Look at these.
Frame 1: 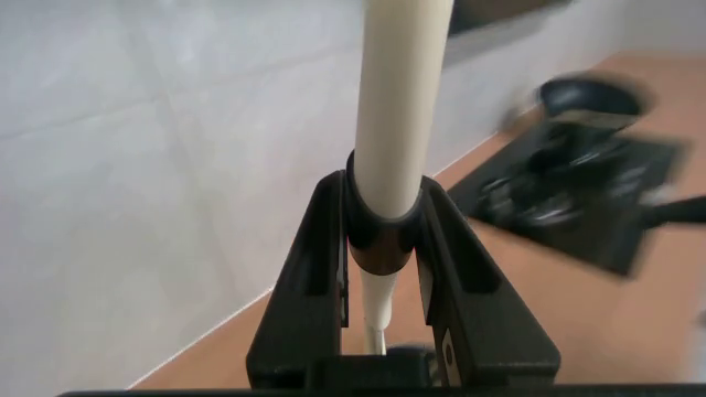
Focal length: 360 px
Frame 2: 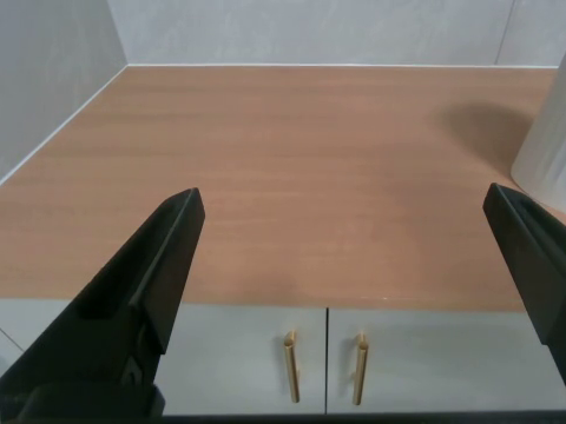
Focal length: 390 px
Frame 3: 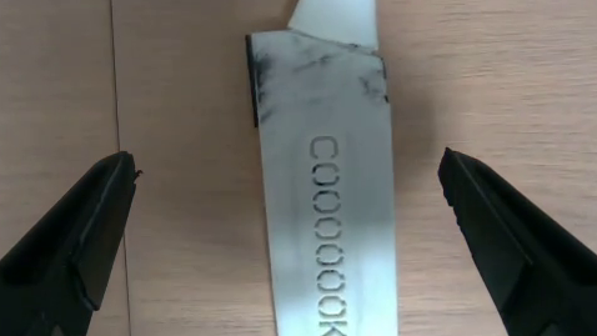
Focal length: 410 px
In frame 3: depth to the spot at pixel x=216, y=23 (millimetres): 151
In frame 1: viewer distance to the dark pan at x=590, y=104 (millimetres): 1197
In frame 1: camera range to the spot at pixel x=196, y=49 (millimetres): 472
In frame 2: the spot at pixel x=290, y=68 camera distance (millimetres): 819
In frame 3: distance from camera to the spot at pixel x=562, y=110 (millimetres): 168
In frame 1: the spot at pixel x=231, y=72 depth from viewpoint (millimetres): 517
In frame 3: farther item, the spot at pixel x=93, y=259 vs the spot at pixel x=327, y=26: spot at pixel x=327, y=26
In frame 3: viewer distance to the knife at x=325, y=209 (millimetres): 150
